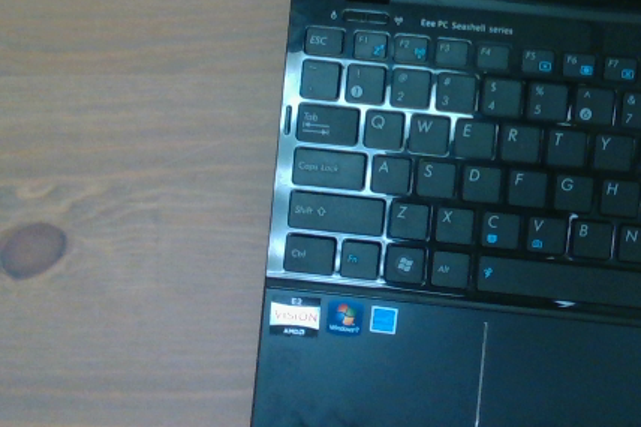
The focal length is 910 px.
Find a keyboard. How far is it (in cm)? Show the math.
Pixel: (640, 167)
Edges: (584, 309), (613, 18)
Apparent span = √((613 − 584)² + (309 − 18)²) = 292 px
Physical span ≈ 9.9 cm
Distance from the camera = focal length × physical span / apparent span = 910 × 9.9 / 292 = 30.9 cm
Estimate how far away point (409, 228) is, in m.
0.306
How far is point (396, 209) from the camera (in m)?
0.307
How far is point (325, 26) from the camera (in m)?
0.316
